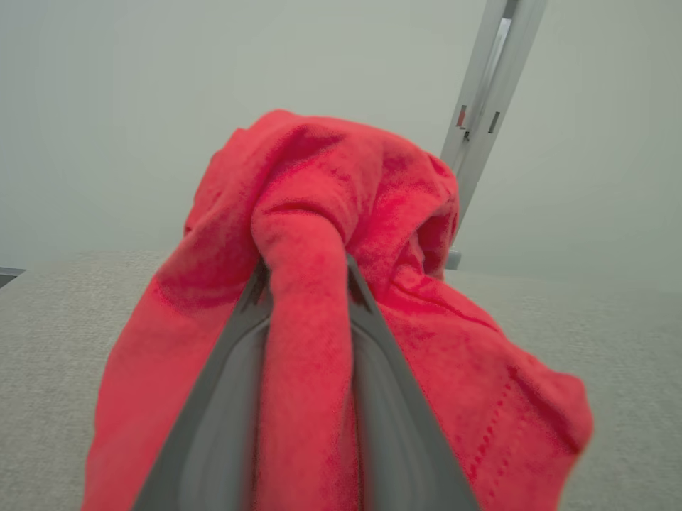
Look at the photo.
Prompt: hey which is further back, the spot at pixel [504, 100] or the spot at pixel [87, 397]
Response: spot at pixel [504, 100]

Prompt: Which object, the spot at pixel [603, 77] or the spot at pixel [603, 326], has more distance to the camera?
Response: spot at pixel [603, 77]

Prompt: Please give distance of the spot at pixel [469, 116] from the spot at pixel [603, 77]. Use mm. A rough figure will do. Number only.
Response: 200

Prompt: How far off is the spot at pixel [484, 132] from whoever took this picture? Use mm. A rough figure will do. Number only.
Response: 602

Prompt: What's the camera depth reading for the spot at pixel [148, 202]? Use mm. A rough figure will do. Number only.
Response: 632

